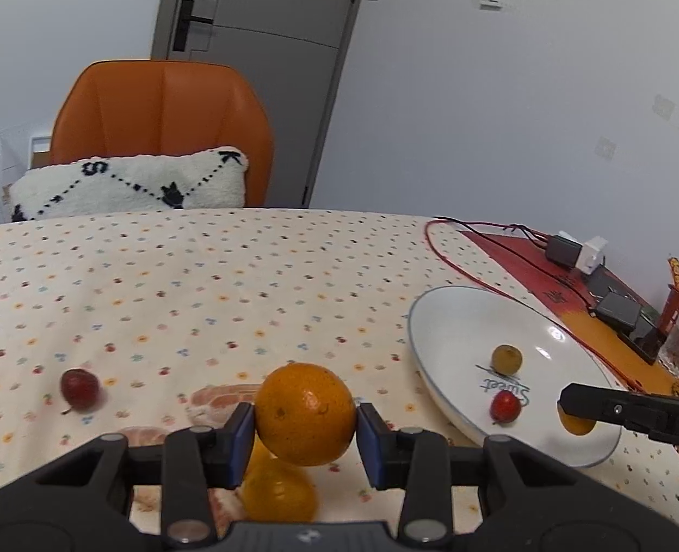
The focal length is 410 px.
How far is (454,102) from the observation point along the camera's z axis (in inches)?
49.63

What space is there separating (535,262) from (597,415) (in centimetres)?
53.1

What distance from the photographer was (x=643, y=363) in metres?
0.464

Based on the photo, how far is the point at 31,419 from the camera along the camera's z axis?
0.574 feet

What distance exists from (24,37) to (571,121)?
195.1cm

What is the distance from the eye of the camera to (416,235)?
57.4 centimetres

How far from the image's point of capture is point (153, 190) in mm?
702

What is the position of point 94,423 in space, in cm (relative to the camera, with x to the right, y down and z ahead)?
(-14.3, 8.4, 19.3)

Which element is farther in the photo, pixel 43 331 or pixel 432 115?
pixel 432 115

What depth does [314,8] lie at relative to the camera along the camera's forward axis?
63.15 inches

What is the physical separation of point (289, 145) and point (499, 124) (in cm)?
114.0

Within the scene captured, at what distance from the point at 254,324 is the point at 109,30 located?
1.657m

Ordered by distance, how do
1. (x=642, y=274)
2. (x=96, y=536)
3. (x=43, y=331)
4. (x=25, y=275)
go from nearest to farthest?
(x=96, y=536), (x=43, y=331), (x=25, y=275), (x=642, y=274)

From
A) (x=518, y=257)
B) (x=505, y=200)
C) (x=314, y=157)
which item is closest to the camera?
(x=518, y=257)

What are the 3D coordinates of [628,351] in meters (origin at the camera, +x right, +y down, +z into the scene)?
(0.430, 0.098, 0.478)

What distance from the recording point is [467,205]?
125.5cm

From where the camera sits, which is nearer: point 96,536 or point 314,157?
point 96,536

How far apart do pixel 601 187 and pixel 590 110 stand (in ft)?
0.683

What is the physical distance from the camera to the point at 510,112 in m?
1.068

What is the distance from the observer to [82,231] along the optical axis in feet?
1.205

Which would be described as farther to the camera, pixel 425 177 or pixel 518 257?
pixel 425 177

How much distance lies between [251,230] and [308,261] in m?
0.084

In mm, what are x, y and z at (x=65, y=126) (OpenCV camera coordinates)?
(-512, -303, 605)
